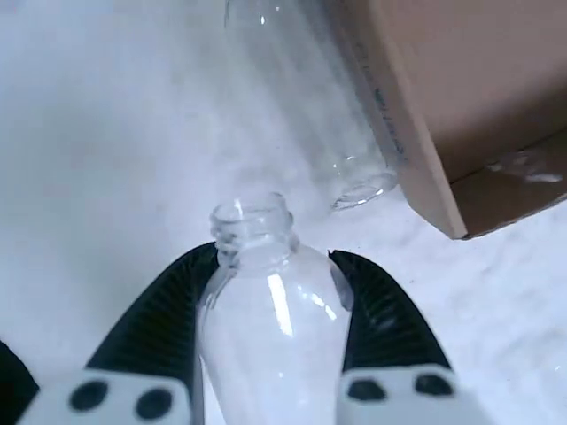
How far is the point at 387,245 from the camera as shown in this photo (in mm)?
211

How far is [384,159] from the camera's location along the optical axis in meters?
0.201

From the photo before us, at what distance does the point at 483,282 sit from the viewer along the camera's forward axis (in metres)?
0.221

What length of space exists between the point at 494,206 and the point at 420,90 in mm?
65

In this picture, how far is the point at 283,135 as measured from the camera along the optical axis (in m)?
0.197

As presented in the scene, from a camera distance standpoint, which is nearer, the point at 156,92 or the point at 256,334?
the point at 256,334

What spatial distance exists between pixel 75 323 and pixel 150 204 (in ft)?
0.245

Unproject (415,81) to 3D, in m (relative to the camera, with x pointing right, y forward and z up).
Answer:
(0.059, 0.192, 0.063)

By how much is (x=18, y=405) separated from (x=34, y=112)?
0.506 ft

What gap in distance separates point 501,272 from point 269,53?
0.169 metres

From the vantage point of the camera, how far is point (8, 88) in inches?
7.17

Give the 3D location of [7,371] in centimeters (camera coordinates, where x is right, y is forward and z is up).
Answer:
(-14.9, 20.9, -8.4)

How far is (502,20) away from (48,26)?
0.689 feet

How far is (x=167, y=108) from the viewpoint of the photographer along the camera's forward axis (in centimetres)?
19.0

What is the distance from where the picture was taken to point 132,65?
0.185 meters

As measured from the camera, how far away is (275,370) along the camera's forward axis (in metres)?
0.113

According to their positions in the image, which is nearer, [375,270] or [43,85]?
[375,270]

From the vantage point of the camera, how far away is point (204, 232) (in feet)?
0.668

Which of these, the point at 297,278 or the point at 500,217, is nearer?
the point at 297,278

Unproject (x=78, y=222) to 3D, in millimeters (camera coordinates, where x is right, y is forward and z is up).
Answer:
(-105, 198, -5)

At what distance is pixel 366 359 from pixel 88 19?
18.4 centimetres
